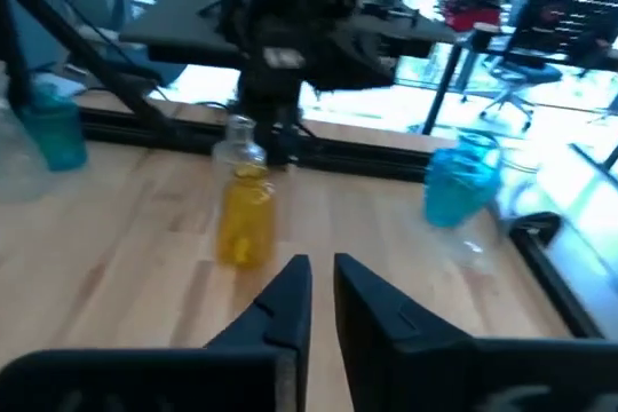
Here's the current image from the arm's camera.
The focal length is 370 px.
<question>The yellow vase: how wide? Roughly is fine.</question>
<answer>5 cm</answer>
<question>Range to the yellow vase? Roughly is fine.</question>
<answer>39 cm</answer>
